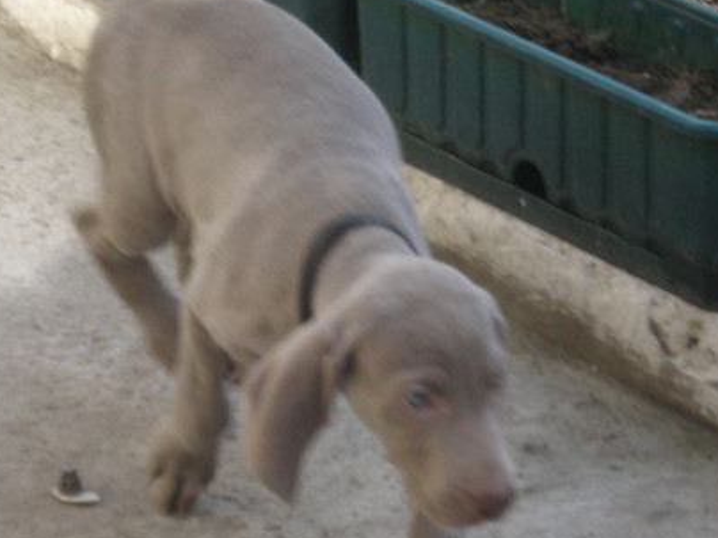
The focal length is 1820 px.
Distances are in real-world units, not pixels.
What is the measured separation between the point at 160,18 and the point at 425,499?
1.20 m

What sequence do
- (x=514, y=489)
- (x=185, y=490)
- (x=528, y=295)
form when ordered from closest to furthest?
(x=514, y=489) < (x=185, y=490) < (x=528, y=295)

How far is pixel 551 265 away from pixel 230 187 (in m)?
1.16

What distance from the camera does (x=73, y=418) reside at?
3621 millimetres

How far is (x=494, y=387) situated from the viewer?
249 cm

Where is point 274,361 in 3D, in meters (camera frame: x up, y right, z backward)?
(-0.13, -0.12, -2.52)

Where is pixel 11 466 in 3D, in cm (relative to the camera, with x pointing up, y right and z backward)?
(-38, -66, -346)

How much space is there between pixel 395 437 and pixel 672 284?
134 centimetres

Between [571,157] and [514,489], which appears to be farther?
[571,157]

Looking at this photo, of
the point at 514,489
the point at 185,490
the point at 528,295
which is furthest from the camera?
the point at 528,295

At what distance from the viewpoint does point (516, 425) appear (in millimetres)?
3647

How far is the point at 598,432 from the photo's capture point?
363cm

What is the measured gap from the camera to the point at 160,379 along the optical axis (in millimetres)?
3756

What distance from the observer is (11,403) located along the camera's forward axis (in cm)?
366

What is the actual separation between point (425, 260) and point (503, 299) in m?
1.51

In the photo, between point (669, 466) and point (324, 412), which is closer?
point (324, 412)

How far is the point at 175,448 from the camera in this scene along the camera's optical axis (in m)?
3.27

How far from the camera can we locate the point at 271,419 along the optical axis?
2.50 meters

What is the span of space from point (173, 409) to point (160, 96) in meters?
0.56

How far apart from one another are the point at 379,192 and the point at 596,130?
1.01 metres

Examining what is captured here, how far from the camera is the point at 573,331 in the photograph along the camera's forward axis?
3918 millimetres

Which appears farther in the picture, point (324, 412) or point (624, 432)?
point (624, 432)

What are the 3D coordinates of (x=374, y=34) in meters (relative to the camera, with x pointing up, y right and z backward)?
(0.54, 0.03, -4.18)
